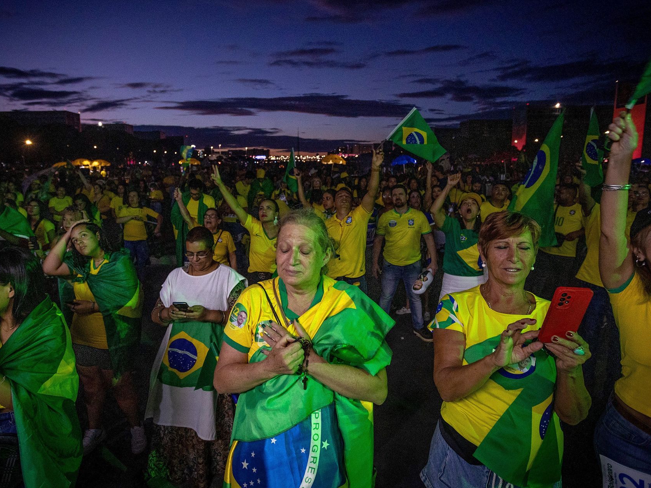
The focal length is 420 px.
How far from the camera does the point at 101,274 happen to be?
12.2 ft

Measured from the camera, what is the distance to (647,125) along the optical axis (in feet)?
163

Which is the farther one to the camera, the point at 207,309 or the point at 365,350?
the point at 207,309

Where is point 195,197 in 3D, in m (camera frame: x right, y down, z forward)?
(-2.53, -0.92, 8.20)

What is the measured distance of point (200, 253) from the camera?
345cm

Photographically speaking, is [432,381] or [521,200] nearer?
[521,200]

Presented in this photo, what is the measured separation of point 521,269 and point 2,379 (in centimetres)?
287

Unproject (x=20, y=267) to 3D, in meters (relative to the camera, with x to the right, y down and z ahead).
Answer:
(-1.88, 0.14, 2.61)

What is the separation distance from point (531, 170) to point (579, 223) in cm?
294

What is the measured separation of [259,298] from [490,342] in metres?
1.14

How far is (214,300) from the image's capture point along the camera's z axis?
3.42 metres

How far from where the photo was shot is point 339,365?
1.84 metres

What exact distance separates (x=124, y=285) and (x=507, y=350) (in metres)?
3.26

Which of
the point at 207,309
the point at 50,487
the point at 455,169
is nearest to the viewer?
the point at 50,487

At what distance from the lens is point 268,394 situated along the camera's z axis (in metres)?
1.89

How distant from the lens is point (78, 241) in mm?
3682

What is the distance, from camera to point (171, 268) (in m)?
10.4

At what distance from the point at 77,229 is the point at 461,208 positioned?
13.9 feet

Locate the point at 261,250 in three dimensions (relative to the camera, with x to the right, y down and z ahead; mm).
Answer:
(-856, 79, 5594)

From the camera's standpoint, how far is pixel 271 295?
6.89ft

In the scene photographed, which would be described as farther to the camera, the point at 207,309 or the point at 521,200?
the point at 521,200

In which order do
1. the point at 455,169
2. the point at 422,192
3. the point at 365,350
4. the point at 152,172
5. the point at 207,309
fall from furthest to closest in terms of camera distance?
the point at 152,172 → the point at 422,192 → the point at 455,169 → the point at 207,309 → the point at 365,350

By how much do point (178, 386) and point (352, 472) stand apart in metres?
1.85
